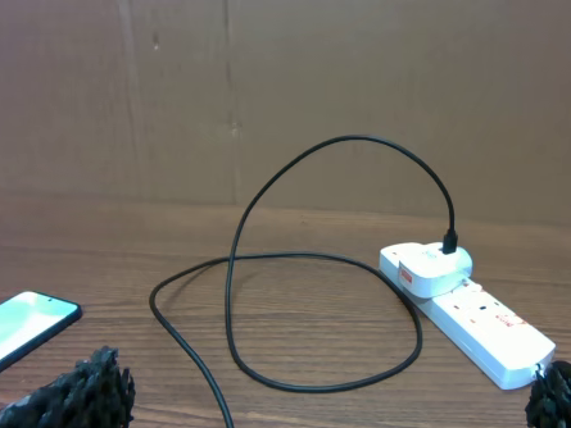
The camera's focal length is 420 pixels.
The side-to-side move that centers the gripper on the phone is 289 mm to the left.
The axial distance from the jaws to the phone is 206 mm.
